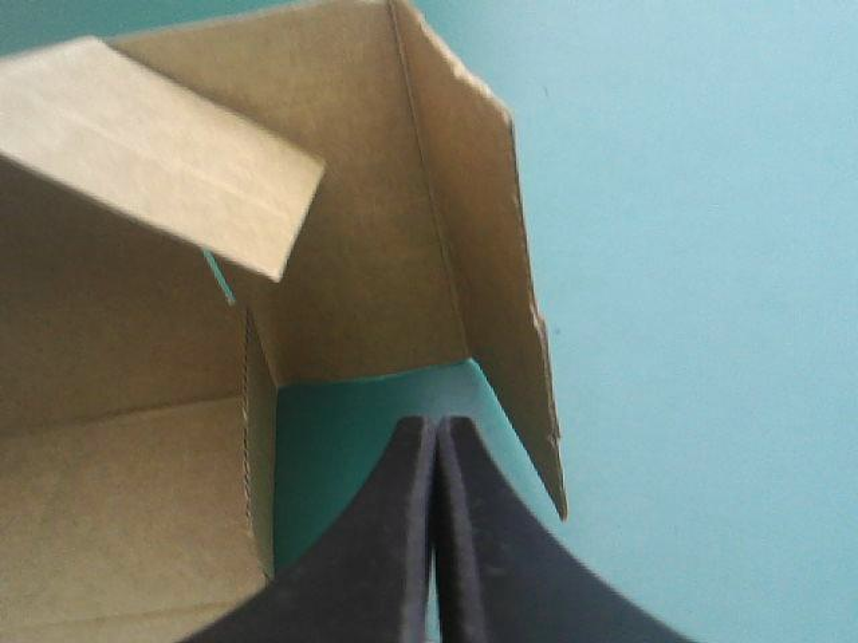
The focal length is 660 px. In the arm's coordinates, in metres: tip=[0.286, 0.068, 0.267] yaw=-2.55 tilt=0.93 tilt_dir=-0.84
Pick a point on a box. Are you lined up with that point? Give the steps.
Box: pixel (317, 134)
Where the gripper would land if it went straight down: (505, 601)
Error right in the image ≈ -0.055 m
Error up in the image ≈ 0.149 m
Image right, in the arm's axes = (cos(yaw), sin(yaw)) = (cos(-2.55), sin(-2.55)) = (-0.830, -0.558)
Image up, in the arm's axes = (-sin(yaw), cos(yaw)) = (0.558, -0.830)
Move = error right · image right + error up · image up = -0.055 · (-0.830, -0.558) + 0.149 · (0.558, -0.830) = (0.129, -0.093) m
New position = tip + move = (0.286, 0.068) + (0.129, -0.093) = (0.415, -0.025) m
Length of the move = √(0.129² + (-0.093)²) = 0.159 m
Lined up (within 0.02 m)? 0.159 ≥ 0.02, so no
